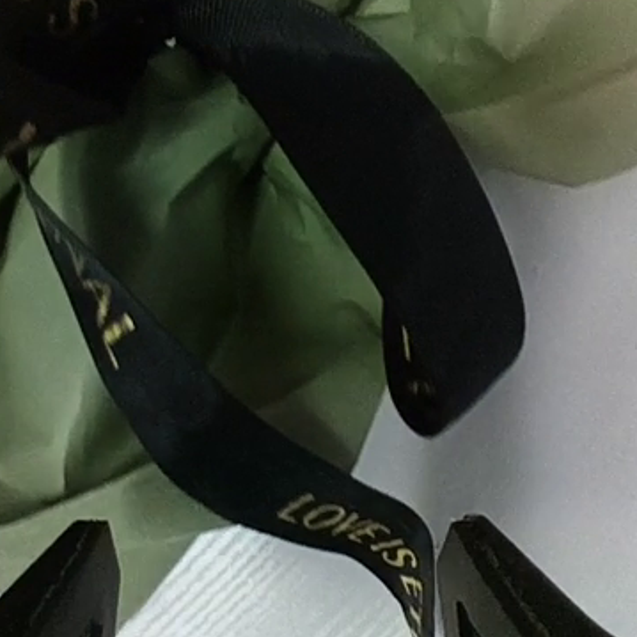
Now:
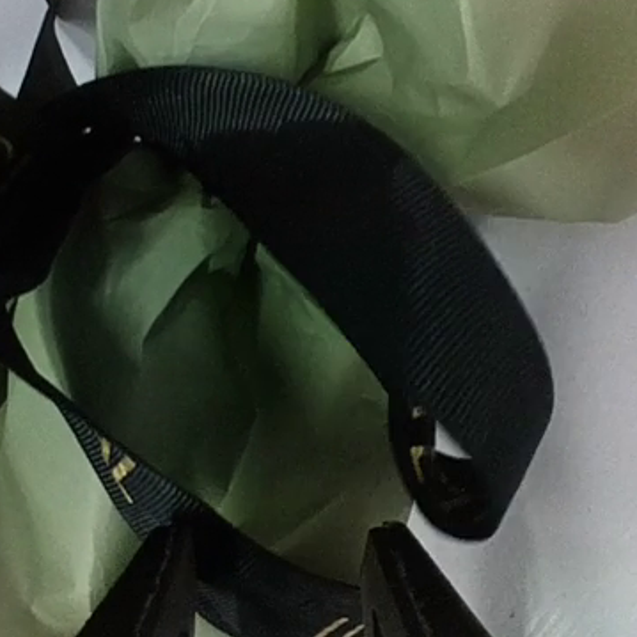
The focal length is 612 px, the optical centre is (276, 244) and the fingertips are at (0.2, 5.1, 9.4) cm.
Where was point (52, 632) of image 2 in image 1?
[14, 494]
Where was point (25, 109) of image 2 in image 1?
out of view
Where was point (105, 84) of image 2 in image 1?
out of view
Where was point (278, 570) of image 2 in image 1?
[262, 437]
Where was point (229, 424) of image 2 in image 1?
[219, 305]
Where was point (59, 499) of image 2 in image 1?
[46, 356]
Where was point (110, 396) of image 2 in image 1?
[121, 255]
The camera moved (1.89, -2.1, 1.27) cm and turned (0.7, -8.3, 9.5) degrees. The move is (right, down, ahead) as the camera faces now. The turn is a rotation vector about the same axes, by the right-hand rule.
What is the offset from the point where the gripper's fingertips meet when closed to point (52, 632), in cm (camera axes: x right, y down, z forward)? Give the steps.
Same point in image 1: (14, 494)
Lens distortion: too large to triangulate
Depth ≈ 10.6 cm
Right of the camera ≈ -4.8 cm
Down from the camera ≈ 8.2 cm
Offset = (right, down, depth) - fingertips = (-4.8, 8.2, 10.6) - (0.2, 5.1, 9.4) = (-5.0, 3.1, 1.2) cm
Between the fingers? no
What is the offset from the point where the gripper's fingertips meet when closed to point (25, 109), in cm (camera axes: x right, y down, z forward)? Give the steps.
Same point in image 1: out of view, so can't triangulate
Depth ≈ 9.3 cm
Right of the camera ≈ -4.1 cm
Down from the camera ≈ -2.2 cm
Offset = (right, down, depth) - fingertips = (-4.1, -2.2, 9.3) - (0.2, 5.1, 9.4) = (-4.3, -7.3, -0.1) cm
Between the fingers? no
